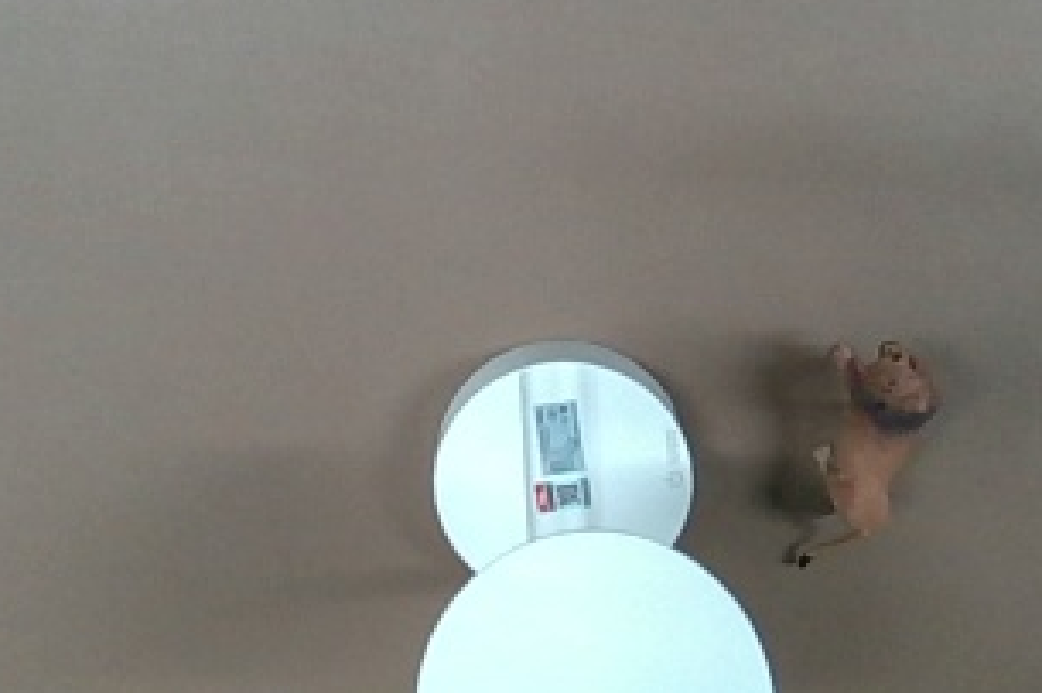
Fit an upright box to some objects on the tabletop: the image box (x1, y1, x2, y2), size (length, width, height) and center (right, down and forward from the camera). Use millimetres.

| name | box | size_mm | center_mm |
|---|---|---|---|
| brown dog figurine | [789, 341, 940, 567] | [124, 30, 74] | [153, 53, 598] |

